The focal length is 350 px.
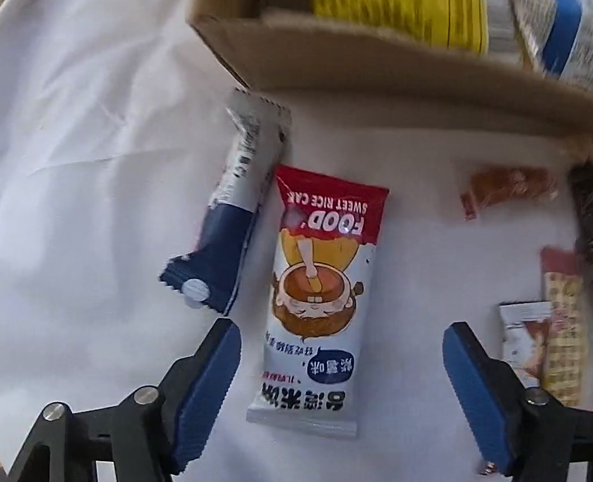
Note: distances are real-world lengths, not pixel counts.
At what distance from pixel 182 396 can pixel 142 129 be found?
11.9 centimetres

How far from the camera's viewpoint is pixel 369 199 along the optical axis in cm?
12.9

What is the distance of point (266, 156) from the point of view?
0.441 feet

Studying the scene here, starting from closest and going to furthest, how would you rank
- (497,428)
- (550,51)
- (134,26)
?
(497,428), (550,51), (134,26)

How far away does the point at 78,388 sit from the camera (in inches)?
5.08

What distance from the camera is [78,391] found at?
12.9 centimetres

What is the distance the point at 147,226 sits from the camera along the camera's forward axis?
0.449 ft

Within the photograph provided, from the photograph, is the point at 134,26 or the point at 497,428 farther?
the point at 134,26

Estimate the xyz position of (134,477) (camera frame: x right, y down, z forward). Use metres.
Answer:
(-0.031, 0.043, 0.048)

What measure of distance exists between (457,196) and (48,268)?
0.629ft

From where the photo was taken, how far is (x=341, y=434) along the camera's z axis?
0.128 metres

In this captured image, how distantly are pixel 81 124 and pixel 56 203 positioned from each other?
0.134 ft

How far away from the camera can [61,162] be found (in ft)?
0.451

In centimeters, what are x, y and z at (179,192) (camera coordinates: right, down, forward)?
(-4.9, -2.0, 13.9)

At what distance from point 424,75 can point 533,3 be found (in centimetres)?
8.9

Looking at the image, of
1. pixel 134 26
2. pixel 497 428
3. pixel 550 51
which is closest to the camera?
pixel 497 428

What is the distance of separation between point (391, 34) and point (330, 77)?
0.051m

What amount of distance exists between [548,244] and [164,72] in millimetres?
210

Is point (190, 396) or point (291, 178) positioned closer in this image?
point (190, 396)

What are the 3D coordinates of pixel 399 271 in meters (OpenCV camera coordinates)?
(0.042, 0.013, 0.139)

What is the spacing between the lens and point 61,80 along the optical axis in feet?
0.493

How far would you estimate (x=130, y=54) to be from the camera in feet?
0.498
